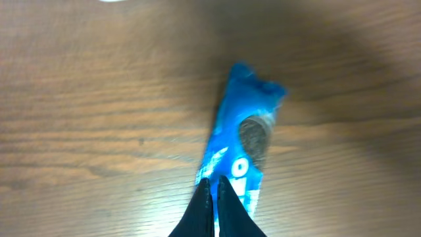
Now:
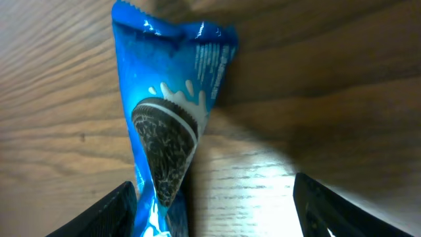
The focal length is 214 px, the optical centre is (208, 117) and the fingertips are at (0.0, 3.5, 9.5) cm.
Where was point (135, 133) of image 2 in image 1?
[235, 134]
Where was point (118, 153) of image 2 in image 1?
[179, 154]
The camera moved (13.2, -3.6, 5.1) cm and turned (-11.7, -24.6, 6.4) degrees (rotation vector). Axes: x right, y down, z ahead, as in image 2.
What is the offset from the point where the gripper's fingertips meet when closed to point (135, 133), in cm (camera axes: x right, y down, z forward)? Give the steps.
Match in image 1: (235, 134)
Lens distortion: small
Without the rotation = (235, 134) rotated by (11.7, 24.6, -6.4) degrees = (341, 79)
Parallax in x = 341 - 135 = 206 px
Pixels from centre = 341 - 208 = 133 px
Depth = (focal length * move right - pixels from centre * move ahead) / parallax = (214 * 13.2 - 133 * 5.1) / 206 = (2824.8 - 678.3) / 206 = 2146.5 / 206 = 10.4 cm
Right of the camera = (x - centre x) * depth / focal length = (135 - 208) * 10.4 / 214 = -3.5 cm
Down from the camera = (y - centre y) * depth / focal length = (133 - 117) * 10.4 / 214 = 0.8 cm
From the fingertips = (right, down, depth) - fingertips = (-3.5, 0.8, 10.4) - (0.0, 3.5, 9.5) = (-3.5, -2.7, 0.9) cm
If I closed now, would that point be between the fingertips? no
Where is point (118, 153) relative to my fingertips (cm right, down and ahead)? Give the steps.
Match in image 1: (179, 154)
Lens distortion: small
Without the rotation = (179, 154) rotated by (11.7, 24.6, -6.4) degrees = (275, 108)
Parallax in x = 275 - 118 = 157 px
Pixels from centre = 275 - 208 = 67 px
Depth = (focal length * move right - pixels from centre * move ahead) / parallax = (214 * 13.2 - 67 * 5.1) / 157 = (2824.8 - 341.7) / 157 = 2483.1 / 157 = 15.8 cm
Right of the camera = (x - centre x) * depth / focal length = (118 - 208) * 15.8 / 214 = -6.6 cm
Down from the camera = (y - centre y) * depth / focal length = (153 - 117) * 15.8 / 214 = 2.7 cm
From the fingertips = (right, down, depth) - fingertips = (-6.6, 2.7, 15.8) - (0.0, 3.5, 9.5) = (-6.6, -0.8, 6.3) cm
If I closed now, would that point be between the fingertips? no
